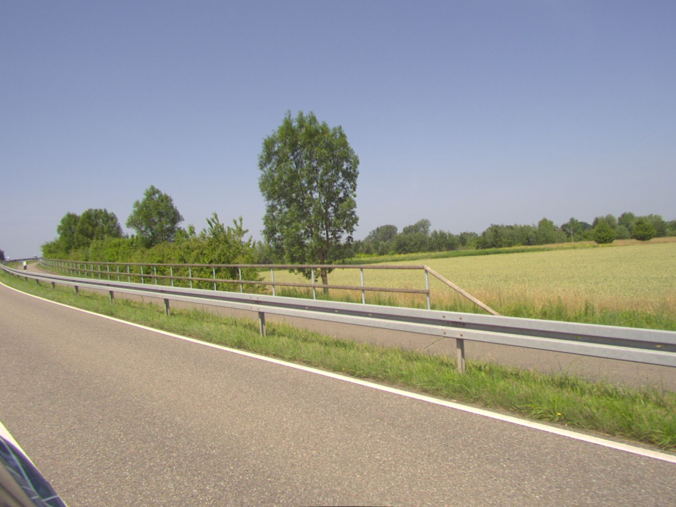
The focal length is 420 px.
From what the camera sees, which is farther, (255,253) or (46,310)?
(255,253)

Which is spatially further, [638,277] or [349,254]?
[638,277]

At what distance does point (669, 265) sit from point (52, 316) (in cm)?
3092

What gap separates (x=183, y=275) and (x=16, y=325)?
30.9 feet

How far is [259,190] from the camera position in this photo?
1471cm

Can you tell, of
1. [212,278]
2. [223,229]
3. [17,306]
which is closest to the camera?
[17,306]

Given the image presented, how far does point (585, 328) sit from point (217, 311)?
9.19 m

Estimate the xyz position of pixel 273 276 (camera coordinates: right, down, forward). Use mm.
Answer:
(-2126, 745, 13977)

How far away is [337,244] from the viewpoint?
1582 cm

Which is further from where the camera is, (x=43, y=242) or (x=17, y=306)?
(x=43, y=242)

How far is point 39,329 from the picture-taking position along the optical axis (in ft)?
28.6

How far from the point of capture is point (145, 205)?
987 inches

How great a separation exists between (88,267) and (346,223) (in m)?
27.8

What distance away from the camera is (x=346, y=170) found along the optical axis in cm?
1441

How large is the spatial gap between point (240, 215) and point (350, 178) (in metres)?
8.57

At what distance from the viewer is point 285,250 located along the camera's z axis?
15282 millimetres

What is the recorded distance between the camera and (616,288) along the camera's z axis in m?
18.0

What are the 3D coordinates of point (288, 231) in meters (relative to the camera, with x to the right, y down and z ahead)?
(-1.59, -0.68, 13.61)

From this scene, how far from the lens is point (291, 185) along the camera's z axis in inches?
590

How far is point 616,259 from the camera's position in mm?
33154

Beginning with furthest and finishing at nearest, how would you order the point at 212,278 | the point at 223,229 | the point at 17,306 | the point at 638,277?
1. the point at 638,277
2. the point at 223,229
3. the point at 212,278
4. the point at 17,306

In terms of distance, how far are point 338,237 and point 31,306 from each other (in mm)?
9711

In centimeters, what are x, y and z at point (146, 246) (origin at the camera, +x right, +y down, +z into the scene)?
(-1151, -43, 2576)
